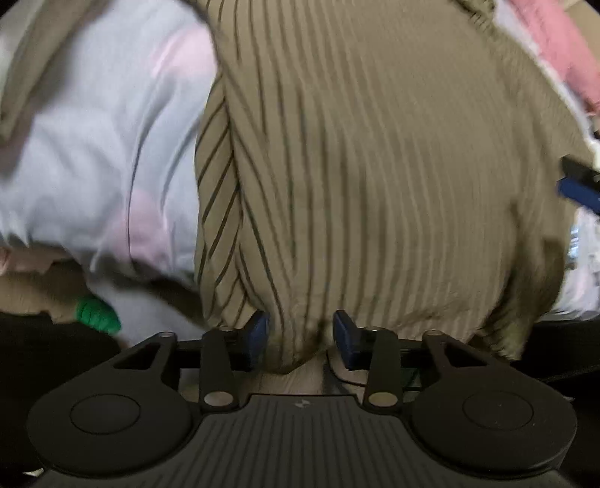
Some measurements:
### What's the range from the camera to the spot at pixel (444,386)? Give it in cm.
6.2 cm.

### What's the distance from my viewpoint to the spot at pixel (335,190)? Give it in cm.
15.8 cm.

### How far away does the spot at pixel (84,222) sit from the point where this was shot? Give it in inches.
5.2 in.

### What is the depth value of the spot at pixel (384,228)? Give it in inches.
6.4 in.

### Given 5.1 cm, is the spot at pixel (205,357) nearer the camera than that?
No.

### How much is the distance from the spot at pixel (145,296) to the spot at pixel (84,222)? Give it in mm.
155 mm.

